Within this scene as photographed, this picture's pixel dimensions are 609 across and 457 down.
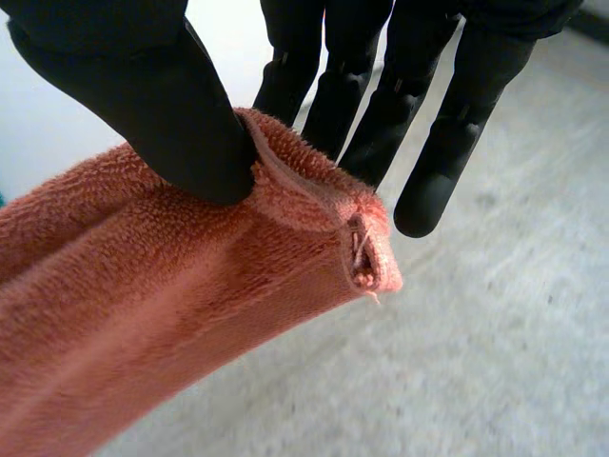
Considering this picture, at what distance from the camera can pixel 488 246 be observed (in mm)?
814

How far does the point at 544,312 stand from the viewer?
0.727 metres

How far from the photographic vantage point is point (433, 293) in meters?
0.767

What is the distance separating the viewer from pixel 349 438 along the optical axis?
0.637m

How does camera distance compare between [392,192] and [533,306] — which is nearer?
[533,306]

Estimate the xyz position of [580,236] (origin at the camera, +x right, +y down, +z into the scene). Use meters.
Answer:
(0.608, 0.024, 0.807)

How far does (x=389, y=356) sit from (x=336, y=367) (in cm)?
10.3

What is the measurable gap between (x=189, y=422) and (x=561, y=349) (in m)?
0.695

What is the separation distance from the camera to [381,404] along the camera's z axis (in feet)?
2.172

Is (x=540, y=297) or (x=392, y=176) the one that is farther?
(x=392, y=176)

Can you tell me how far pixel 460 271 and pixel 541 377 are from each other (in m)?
0.234

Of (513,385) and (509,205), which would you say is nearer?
(513,385)

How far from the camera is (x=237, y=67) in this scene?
0.941 m

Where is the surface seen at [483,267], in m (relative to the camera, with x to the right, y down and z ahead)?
(0.386, 0.088, 0.789)

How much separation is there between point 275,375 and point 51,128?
0.692 m

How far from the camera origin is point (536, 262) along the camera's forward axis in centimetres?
78.4

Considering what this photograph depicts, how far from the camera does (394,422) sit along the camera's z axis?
646 mm

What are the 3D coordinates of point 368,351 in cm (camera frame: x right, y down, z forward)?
(12.9, 24.1, 71.4)

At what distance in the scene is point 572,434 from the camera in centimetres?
61.5

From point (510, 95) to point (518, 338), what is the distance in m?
0.700

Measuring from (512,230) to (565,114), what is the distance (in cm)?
42.8
